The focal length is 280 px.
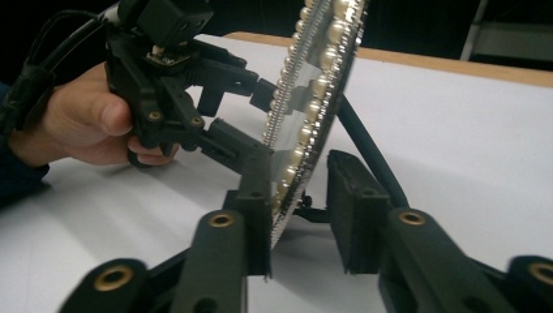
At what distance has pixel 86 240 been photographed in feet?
0.682

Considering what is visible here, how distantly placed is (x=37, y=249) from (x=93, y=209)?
0.142 ft

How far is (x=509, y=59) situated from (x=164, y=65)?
183.6 centimetres

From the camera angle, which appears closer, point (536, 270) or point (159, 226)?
point (536, 270)

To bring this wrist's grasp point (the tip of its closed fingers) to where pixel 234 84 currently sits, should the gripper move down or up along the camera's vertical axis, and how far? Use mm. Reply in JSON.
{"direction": "up", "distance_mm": 65}

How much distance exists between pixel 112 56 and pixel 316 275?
18.6cm

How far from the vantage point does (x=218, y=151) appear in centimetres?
17.1

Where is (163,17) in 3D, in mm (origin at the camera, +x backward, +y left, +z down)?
(-177, 71, -87)

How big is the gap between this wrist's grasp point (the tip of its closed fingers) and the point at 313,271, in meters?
0.092

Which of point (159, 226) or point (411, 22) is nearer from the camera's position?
point (159, 226)

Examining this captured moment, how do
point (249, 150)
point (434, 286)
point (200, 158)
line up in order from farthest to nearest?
point (200, 158) → point (249, 150) → point (434, 286)

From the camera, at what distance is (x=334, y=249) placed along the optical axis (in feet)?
0.609

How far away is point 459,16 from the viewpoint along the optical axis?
1423 millimetres

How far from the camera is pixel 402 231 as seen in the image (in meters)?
0.064

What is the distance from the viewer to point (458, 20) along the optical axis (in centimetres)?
143.6

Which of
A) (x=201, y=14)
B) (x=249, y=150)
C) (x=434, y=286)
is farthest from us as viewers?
(x=201, y=14)

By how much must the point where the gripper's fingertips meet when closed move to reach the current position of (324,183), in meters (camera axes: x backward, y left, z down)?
(-0.122, -0.031, 0.016)

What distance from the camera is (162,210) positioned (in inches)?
8.87

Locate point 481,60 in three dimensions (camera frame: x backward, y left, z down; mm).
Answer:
(-1501, -1099, -511)

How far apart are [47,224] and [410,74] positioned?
42.0 centimetres

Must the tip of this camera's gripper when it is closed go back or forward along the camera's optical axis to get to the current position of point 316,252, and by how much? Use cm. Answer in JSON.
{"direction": "forward", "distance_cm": 7.3}

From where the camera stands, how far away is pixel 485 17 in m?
1.382

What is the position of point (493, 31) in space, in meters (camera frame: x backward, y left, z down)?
(-1.395, -1.079, -0.617)

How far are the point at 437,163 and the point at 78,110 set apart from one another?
281mm

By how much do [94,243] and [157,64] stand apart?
137 millimetres

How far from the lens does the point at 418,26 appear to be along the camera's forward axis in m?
1.515

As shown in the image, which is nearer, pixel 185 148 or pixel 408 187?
pixel 185 148
